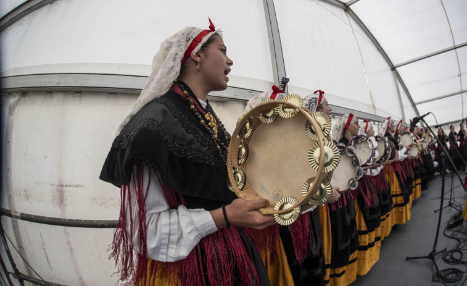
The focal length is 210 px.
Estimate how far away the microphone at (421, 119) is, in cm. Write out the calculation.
Opposite edges: (410, 124), (431, 112)
Real size across the view ≈ 30.3 cm
Size in pixels = √((431 - 410)² + (124 - 112)²) = 24 px
Distance from the camera = focal length · real size / size in pixels = 210 · 30.3 / 24 = 265.1 cm
